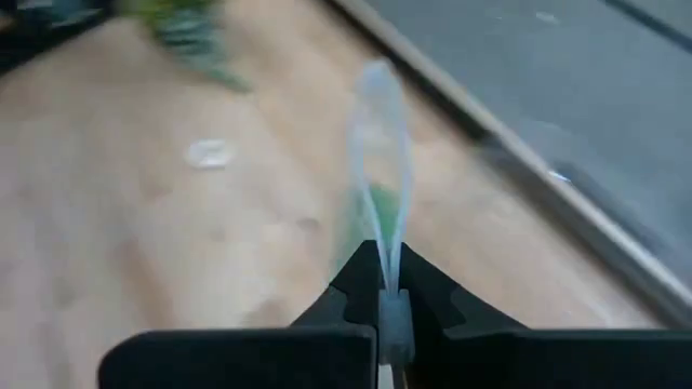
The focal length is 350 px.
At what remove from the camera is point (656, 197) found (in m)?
0.37

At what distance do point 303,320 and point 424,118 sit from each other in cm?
40.5

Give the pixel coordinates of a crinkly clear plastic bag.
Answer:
(381, 141)

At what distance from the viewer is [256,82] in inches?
18.96

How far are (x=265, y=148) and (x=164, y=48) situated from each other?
0.26 metres

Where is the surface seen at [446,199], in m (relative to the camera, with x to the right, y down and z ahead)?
(0.105, 0.003, 0.389)

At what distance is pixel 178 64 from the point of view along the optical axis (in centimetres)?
51.0

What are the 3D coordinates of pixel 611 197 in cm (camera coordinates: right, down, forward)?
(28.2, 0.1, 37.6)

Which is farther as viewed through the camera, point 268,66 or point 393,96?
point 268,66

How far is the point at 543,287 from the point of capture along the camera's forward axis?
34.2 centimetres

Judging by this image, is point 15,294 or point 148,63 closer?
point 15,294

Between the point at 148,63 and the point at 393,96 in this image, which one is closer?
the point at 393,96

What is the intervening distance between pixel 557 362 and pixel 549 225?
1.251 ft

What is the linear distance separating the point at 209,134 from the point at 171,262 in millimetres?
168

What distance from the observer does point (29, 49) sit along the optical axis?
1.711 feet

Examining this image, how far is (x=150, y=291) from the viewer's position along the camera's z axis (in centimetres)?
37.3

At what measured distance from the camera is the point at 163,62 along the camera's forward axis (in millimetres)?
515

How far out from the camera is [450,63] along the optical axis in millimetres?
462
